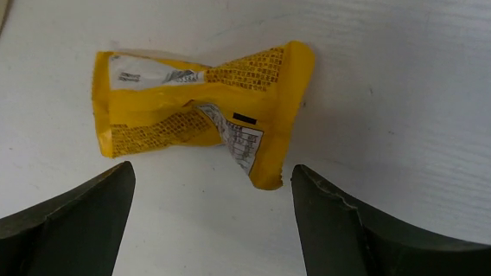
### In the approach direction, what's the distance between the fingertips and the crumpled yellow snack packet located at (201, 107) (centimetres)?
Something like 2.6 cm.

